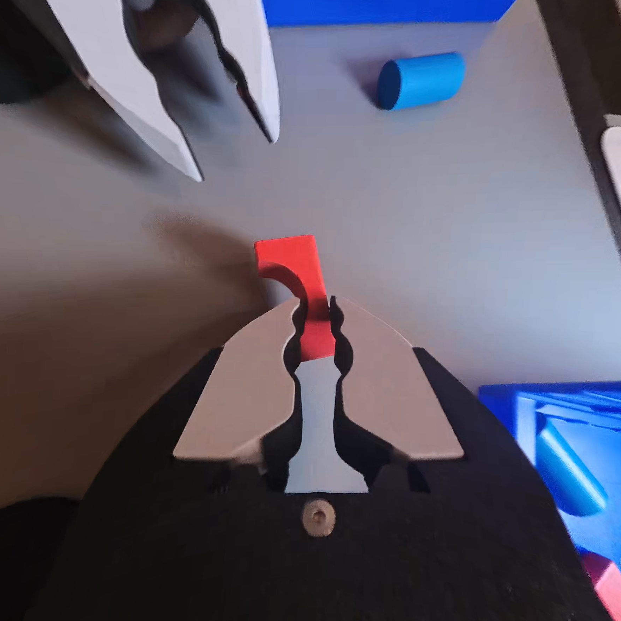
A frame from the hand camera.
larger camera distance the spot at 1,521 or the spot at 580,309	The spot at 580,309
the spot at 519,89 camera distance	275 mm
the spot at 561,134 depth	275 mm
distance the spot at 260,340 to the spot at 1,521	141 mm
depth at the spot at 260,340	99 mm
nearer item, the spot at 591,185 vs the spot at 127,268	The spot at 127,268
